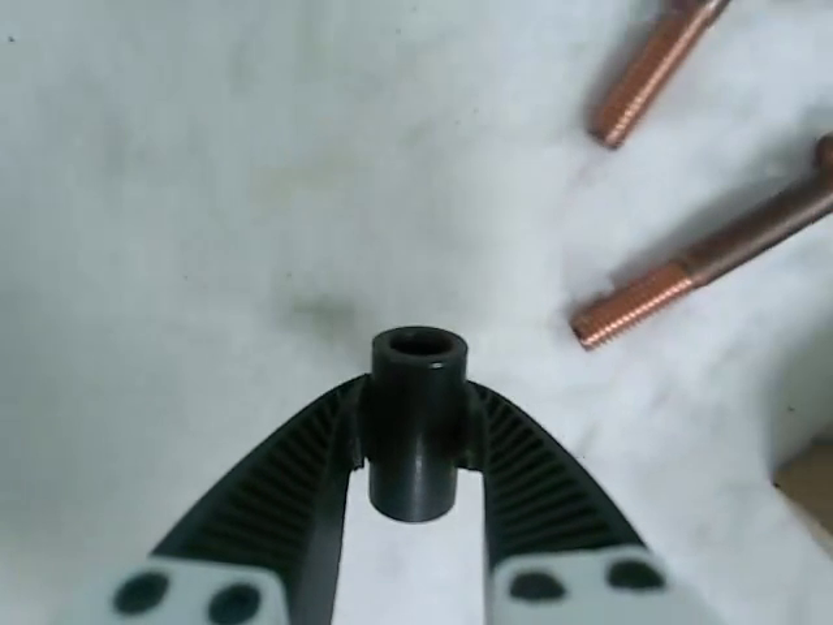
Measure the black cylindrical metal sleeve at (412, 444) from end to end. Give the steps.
Actual size ≈ 4.1 cm
Edges: (411, 521), (416, 327)
Apparent size = sqrt((416 - 411)^2 + (521 - 327)^2) = 194 px
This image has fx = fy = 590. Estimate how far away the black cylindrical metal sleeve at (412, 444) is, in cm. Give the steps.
Depth = focal length * actual size / apparent size = 590 * 4.1 / 194 = 12.5 cm
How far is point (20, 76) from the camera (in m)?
0.120
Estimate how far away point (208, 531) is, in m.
0.088
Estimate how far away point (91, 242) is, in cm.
13.1
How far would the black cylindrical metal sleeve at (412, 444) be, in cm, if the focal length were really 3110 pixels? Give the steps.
Depth = focal length * actual size / apparent size = 3110 * 4.1 / 194 = 65.7 cm
